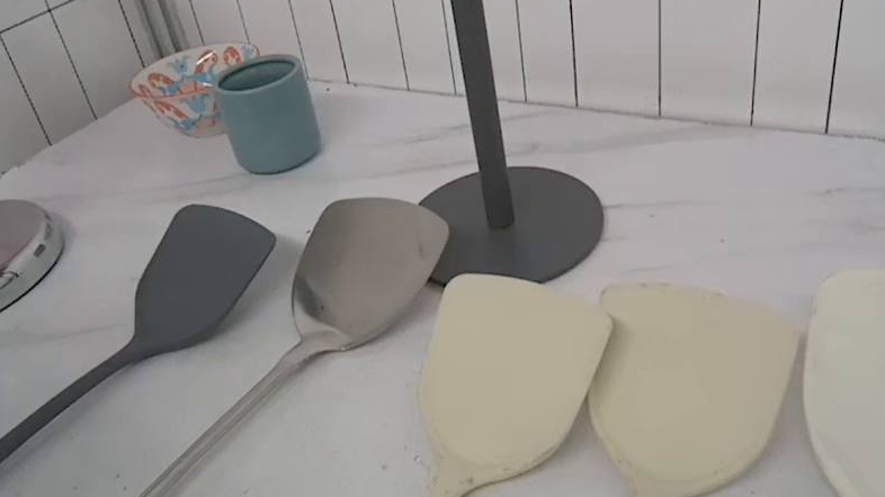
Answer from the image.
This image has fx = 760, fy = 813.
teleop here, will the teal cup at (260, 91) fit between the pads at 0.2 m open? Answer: Yes
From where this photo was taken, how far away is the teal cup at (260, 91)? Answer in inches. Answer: Estimated at 23.5 in.
